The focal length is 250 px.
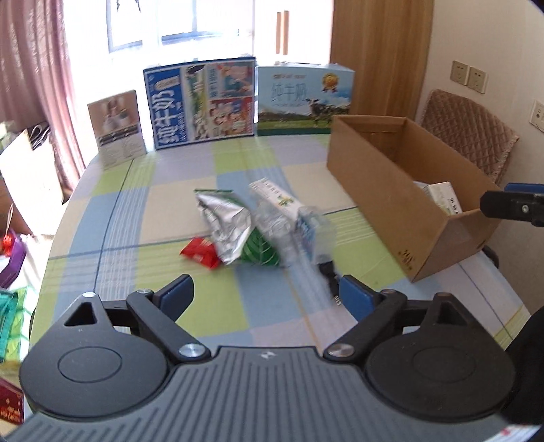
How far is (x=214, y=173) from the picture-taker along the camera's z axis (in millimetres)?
541

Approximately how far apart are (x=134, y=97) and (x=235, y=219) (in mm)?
416

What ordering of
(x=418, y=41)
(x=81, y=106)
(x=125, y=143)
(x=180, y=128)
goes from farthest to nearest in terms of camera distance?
(x=81, y=106), (x=418, y=41), (x=180, y=128), (x=125, y=143)

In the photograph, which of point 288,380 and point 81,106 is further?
point 81,106

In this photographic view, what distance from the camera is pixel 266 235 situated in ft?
1.103

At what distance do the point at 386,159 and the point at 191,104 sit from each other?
47.3cm

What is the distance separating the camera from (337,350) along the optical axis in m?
0.061

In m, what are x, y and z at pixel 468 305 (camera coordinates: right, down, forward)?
(0.313, 0.139, 0.285)

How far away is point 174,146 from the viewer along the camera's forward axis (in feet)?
2.072

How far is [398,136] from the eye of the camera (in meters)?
0.547

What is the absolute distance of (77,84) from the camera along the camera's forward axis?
3.352 feet

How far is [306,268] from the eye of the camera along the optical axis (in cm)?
35.8

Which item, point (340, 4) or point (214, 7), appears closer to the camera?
point (340, 4)

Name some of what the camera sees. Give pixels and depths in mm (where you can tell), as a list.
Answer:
- small display box [117, 127]: 513 mm
- padded chair [469, 129]: 653 mm
- clear plastic bottle [299, 234]
- cardboard box [373, 190]: 400 mm
- tablecloth [170, 204]: 459 mm
- red packet [201, 252]: 354 mm

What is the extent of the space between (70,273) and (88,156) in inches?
55.25

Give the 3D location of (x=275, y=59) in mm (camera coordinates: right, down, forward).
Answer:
(39, -732, 1027)

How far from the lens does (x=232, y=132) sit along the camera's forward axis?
0.661 m

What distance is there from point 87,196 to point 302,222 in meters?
0.473
